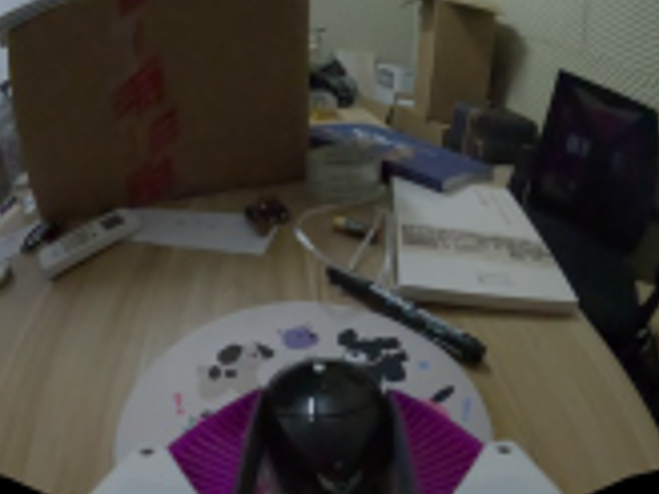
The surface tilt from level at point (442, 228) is 3°.
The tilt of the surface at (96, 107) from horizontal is 88°.
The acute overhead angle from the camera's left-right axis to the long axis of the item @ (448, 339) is 42°.
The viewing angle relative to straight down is 57°.
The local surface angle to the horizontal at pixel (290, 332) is 0°.
